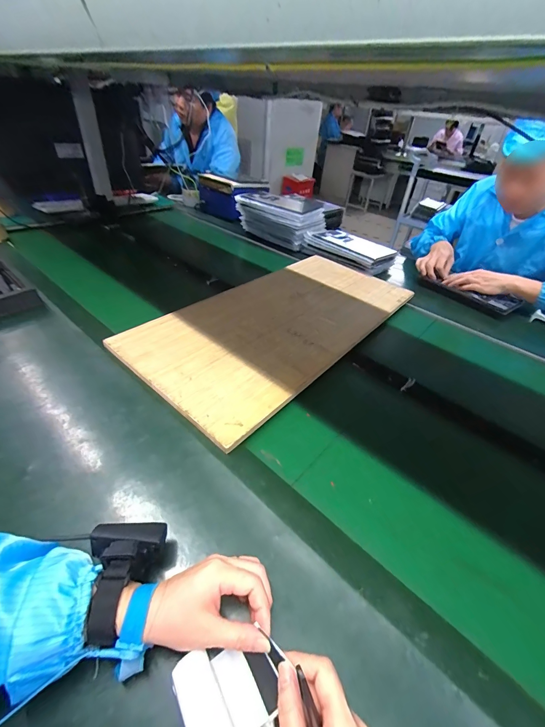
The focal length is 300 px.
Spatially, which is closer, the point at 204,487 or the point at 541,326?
the point at 204,487

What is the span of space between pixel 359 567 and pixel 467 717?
0.427 ft

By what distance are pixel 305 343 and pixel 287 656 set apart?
47.1 cm

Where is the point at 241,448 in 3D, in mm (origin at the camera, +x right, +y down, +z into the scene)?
(-46, 125, 445)

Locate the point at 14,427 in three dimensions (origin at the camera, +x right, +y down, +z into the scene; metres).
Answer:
(-0.388, 0.096, 0.458)

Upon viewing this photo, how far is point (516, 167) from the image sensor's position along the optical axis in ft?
2.43

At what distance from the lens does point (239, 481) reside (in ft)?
1.33

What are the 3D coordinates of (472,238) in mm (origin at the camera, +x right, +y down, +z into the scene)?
(662, -415, 1007)

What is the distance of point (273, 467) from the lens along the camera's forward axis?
0.43 metres

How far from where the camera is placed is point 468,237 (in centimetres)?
101.5

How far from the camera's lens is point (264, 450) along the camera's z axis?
0.45 m

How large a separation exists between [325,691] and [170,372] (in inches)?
17.18

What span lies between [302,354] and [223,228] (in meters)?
0.84

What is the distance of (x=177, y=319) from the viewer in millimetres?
647

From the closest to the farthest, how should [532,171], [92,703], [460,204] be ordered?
1. [92,703]
2. [532,171]
3. [460,204]

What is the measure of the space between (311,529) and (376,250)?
943mm

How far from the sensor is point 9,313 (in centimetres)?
67.0

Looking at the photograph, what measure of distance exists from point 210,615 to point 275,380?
340mm

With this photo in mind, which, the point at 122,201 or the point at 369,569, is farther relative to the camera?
the point at 122,201

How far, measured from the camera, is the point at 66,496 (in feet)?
1.28

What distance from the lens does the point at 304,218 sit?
3.266 feet

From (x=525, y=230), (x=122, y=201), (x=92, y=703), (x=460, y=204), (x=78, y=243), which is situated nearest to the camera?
(x=92, y=703)

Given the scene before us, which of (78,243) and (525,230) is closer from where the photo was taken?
(525,230)
